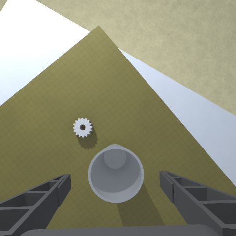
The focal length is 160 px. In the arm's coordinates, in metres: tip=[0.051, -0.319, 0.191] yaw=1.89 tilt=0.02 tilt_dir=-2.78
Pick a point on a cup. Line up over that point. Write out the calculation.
Cup: pixel (115, 174)
Where the gripper would land: (114, 150)
Gap right in the image: about 0.001 m
Gap up in the image: about -0.036 m
Image right, in the arm's axes = (cos(yaw), sin(yaw)) = (cos(1.89), sin(1.89)) = (-0.314, 0.949)
Image up, in the arm's axes = (-sin(yaw), cos(yaw)) = (-0.949, -0.314)
Move = gap right * image right + gap up * image up = 0.001 * (-0.314, 0.949) + (-0.036) * (-0.949, -0.314) = (0.034, 0.012) m
Target = tip + move = (0.051, -0.319) + (0.034, 0.012) = (0.085, -0.307) m
Length of the move = sqrt(0.034^2 + 0.012^2) = 0.036 m
Already lined up (within 0.02 m)? 0.036 >= 0.02, so no
